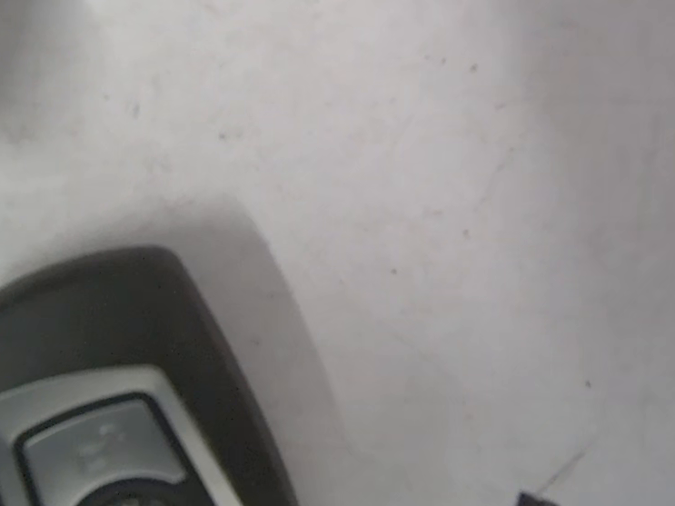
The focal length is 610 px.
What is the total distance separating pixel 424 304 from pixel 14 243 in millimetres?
78

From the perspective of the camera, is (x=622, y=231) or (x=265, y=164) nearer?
(x=265, y=164)

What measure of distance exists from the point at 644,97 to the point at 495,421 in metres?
0.07

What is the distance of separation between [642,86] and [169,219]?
9.3 cm

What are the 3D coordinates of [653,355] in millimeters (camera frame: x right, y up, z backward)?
(69, -20, -149)

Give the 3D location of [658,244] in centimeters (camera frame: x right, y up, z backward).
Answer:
(6.6, 0.2, -13.8)

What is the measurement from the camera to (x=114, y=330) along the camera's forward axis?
9.5 cm

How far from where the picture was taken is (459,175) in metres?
0.12

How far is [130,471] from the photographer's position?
4.07 inches

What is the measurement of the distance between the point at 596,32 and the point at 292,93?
59 millimetres

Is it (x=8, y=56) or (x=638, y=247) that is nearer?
(x=8, y=56)

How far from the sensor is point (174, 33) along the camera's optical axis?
92mm

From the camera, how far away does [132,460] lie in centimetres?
10.3

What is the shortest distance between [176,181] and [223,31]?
25 mm

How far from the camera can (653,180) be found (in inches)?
5.20

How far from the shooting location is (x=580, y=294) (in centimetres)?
13.7

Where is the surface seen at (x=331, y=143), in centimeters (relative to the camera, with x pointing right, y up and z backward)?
(-0.2, 1.8, -10.7)

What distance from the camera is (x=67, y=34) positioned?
8.7cm

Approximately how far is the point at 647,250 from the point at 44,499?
125 millimetres

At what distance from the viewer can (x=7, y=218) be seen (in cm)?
9.4

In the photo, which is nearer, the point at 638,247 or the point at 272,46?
the point at 272,46
